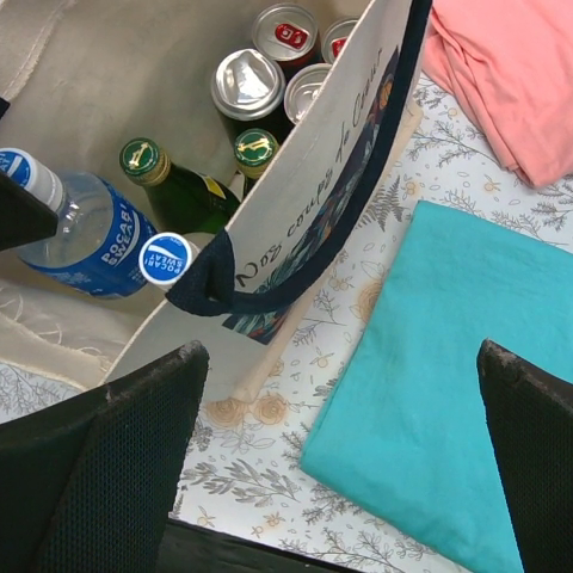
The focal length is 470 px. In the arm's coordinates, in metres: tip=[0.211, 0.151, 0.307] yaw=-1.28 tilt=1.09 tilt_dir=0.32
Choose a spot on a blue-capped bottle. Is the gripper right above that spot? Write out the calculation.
Blue-capped bottle: pixel (90, 256)
Going straight down, the gripper lands at: (361, 379)
Offset right in the image ≈ -0.145 m
Offset up in the image ≈ 0.061 m
Image right, in the arm's axes = (cos(yaw), sin(yaw)) = (cos(-1.28), sin(-1.28)) = (0.287, -0.958)
Image up, in the arm's axes = (-sin(yaw), cos(yaw)) = (0.958, 0.287)
Move = offset right * image right + offset up * image up = -0.145 * (0.287, -0.958) + 0.061 * (0.958, 0.287) = (0.017, 0.156) m
New position = tip + move = (0.211, 0.151) + (0.017, 0.156) = (0.228, 0.307) m
Distance to move = sqrt(0.017^2 + 0.156^2) = 0.157 m
Lined up (within 0.02 m)? 0.157 >= 0.02, so no
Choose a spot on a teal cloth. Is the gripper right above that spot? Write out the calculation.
Teal cloth: pixel (398, 441)
Going straight down, the gripper lands at: (361, 379)
Offset right in the image ≈ 0.032 m
Offset up in the image ≈ -0.051 m
Image right, in the arm's axes = (cos(yaw), sin(yaw)) = (cos(-1.28), sin(-1.28)) = (0.287, -0.958)
Image up, in the arm's axes = (-sin(yaw), cos(yaw)) = (0.958, 0.287)
Move = offset right * image right + offset up * image up = 0.032 * (0.287, -0.958) + (-0.051) * (0.958, 0.287) = (-0.040, -0.045) m
New position = tip + move = (0.211, 0.151) + (-0.040, -0.045) = (0.171, 0.106) m
Distance to move = sqrt((-0.040)^2 + (-0.045)^2) = 0.060 m
Lined up (within 0.02 m)? 0.060 >= 0.02, so no
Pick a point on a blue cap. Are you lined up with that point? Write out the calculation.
Blue cap: pixel (167, 256)
Going straight down, the gripper lands at: (361, 379)
Offset right in the image ≈ -0.098 m
Offset up in the image ≈ 0.059 m
Image right, in the arm's axes = (cos(yaw), sin(yaw)) = (cos(-1.28), sin(-1.28)) = (0.287, -0.958)
Image up, in the arm's axes = (-sin(yaw), cos(yaw)) = (0.958, 0.287)
Move = offset right * image right + offset up * image up = -0.098 * (0.287, -0.958) + 0.059 * (0.958, 0.287) = (0.028, 0.111) m
New position = tip + move = (0.211, 0.151) + (0.028, 0.111) = (0.239, 0.262) m
Distance to move = sqrt(0.028^2 + 0.111^2) = 0.114 m
Lined up (within 0.02 m)? 0.114 >= 0.02, so no
